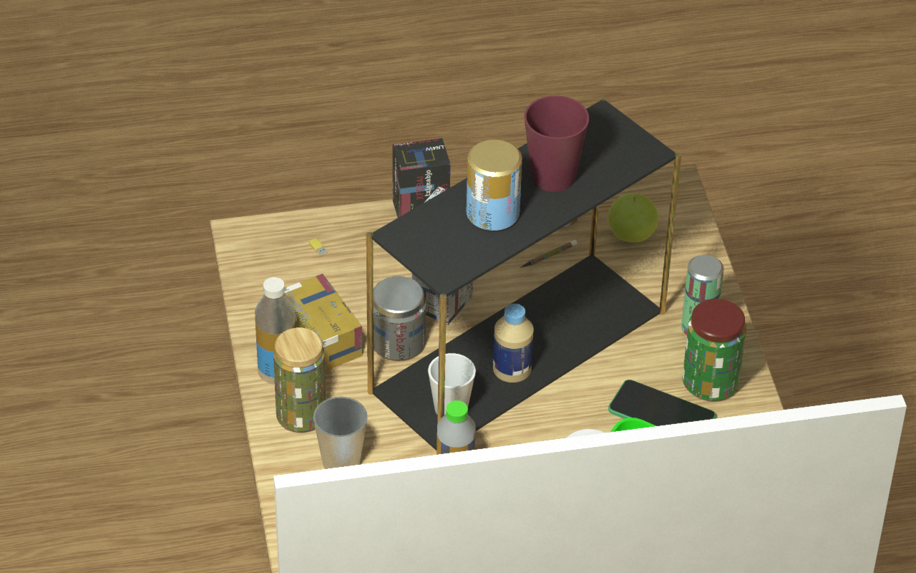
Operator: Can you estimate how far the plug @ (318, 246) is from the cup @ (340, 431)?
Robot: About 0.4 m.
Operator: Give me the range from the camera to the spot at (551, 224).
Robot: About 3.8 m.
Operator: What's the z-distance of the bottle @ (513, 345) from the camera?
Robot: About 3.9 m.
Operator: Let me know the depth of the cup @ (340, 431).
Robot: About 3.9 m.
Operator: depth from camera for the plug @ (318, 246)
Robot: About 4.2 m.
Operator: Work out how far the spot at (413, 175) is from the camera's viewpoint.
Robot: About 4.2 m.
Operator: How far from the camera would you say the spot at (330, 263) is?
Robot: About 4.2 m.
